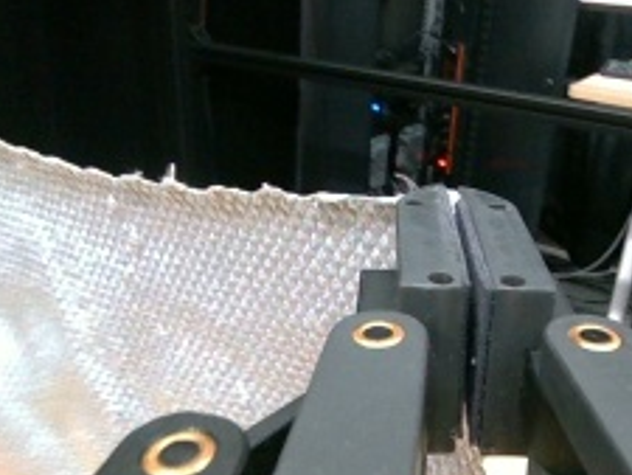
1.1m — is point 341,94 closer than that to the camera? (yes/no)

no

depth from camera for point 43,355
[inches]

7.5

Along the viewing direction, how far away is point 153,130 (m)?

1.532

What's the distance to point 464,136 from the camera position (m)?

1.970

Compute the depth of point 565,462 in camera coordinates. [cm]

6.7

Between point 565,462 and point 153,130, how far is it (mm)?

1549

